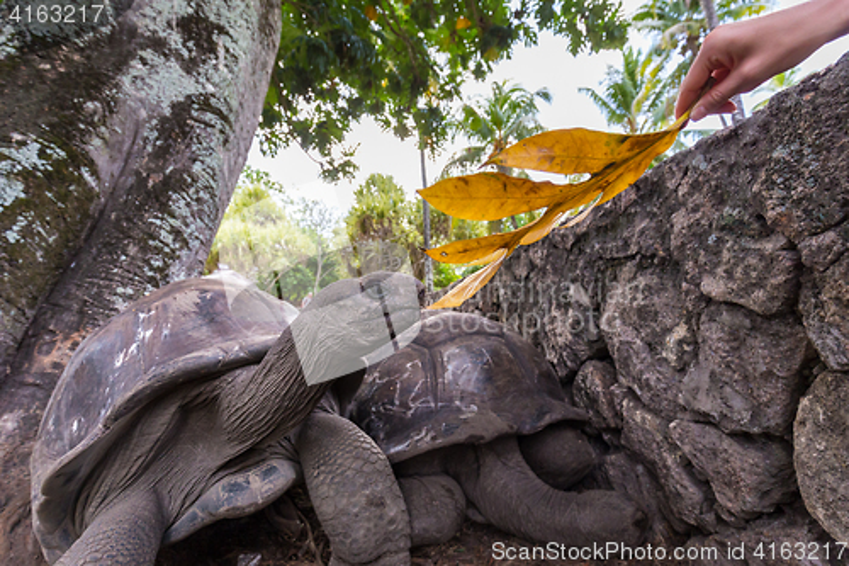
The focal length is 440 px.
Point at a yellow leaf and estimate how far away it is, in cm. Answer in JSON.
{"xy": [532, 194], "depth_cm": 46.9}
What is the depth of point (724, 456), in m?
0.616
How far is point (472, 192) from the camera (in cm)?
44.6
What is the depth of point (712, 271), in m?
0.614
